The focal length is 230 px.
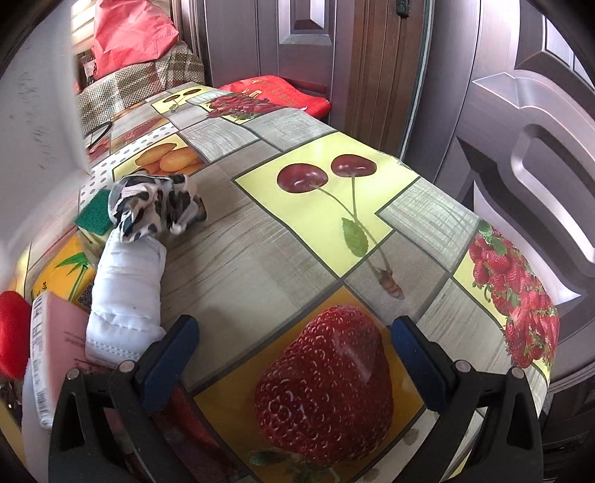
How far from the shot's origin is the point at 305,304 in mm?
117

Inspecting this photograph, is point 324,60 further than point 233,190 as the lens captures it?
Yes

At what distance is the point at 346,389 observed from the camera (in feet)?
0.299

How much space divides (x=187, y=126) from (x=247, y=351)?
0.962ft

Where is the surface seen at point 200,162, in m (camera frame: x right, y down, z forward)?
(-0.092, -0.085, 0.197)

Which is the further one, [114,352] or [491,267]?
[491,267]

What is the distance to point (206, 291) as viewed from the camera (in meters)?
0.121

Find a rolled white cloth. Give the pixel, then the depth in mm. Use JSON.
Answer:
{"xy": [128, 294], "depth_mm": 84}

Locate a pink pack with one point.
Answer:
(56,345)

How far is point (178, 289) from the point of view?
0.122m

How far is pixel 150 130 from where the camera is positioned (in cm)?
26.2

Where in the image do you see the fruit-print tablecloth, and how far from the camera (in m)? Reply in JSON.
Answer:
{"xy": [334, 230], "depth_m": 0.144}

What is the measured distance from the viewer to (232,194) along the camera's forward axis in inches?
6.65

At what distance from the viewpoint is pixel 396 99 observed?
0.258 metres

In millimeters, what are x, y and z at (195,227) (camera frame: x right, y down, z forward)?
(-70, -17, 150)

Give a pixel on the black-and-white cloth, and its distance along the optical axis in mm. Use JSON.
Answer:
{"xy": [156, 207], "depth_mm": 107}

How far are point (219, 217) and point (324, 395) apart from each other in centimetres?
13.0

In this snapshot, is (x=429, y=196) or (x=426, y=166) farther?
(x=426, y=166)

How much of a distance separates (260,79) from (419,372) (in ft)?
2.596

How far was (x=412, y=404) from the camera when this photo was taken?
83mm

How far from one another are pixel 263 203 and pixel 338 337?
105 mm
